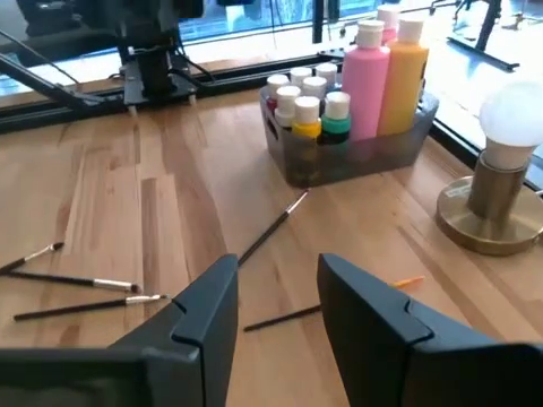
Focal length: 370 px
Looking through the camera, the pink bottle located at (x=367, y=58) is about 15.5 inches away.
Along where the gripper points, the separation between its tips and the grey tray located at (x=313, y=164) is 12.7 inches.
The horizontal offset in the image from the tool tip to the pink bottle located at (x=367, y=58) is 4.5 inches right.
In the camera picture, the jaws need to travel toward the pink bottle located at (x=367, y=58) by going up.
Measured left/right from the fingertips, the grey tray located at (x=313, y=164) sits 2.5 inches right.
